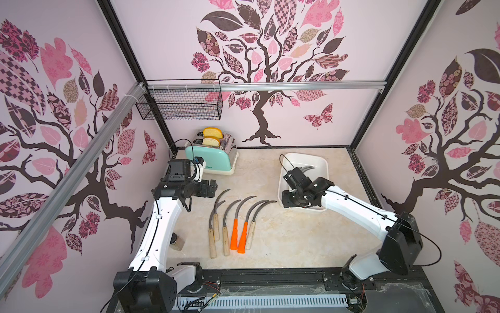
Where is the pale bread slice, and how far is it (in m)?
(210, 141), 0.997 m
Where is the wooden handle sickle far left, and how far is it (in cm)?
(213, 247), 83.1 cm
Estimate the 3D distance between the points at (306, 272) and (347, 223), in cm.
30.8
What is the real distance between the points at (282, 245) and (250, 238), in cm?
14.7
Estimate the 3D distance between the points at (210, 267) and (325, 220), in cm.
56.4
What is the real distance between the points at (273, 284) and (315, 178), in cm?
58.9
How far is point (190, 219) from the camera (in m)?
0.927
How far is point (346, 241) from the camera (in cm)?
85.9
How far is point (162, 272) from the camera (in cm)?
42.0
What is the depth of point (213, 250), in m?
0.820
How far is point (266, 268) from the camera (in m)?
0.792
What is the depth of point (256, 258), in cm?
81.4
